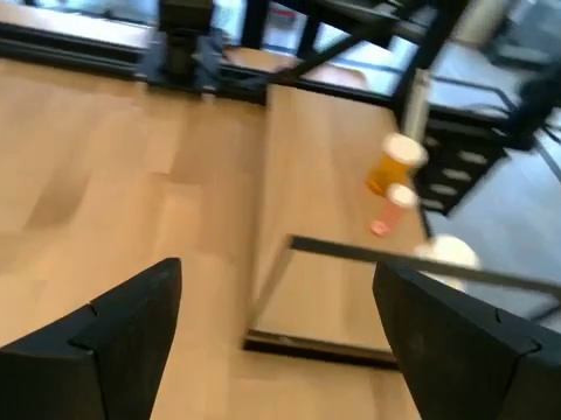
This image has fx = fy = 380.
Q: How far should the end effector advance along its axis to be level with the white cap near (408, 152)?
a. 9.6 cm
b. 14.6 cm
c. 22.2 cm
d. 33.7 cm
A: d
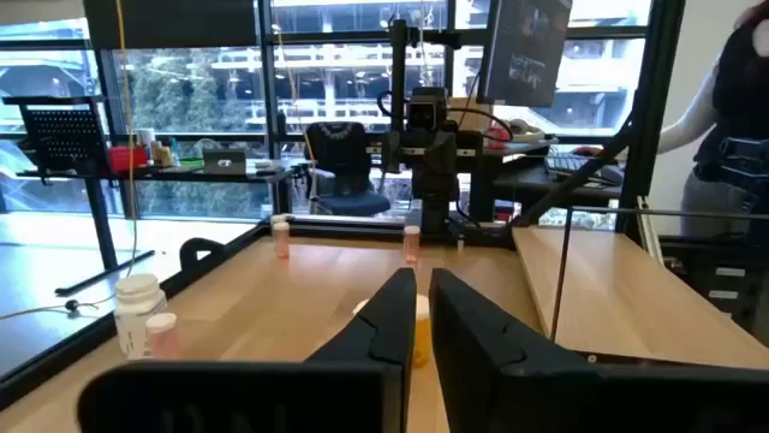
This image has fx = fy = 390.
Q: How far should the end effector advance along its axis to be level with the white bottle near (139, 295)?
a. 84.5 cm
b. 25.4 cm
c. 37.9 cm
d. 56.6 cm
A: b
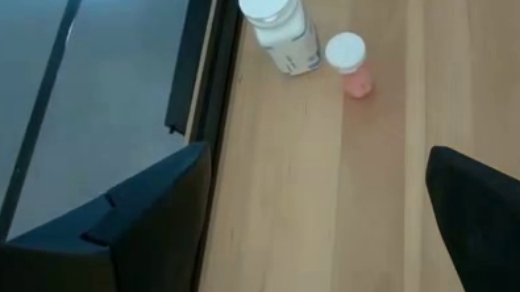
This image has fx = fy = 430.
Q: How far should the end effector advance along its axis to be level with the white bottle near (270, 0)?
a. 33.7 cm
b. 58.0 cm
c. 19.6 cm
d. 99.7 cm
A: c
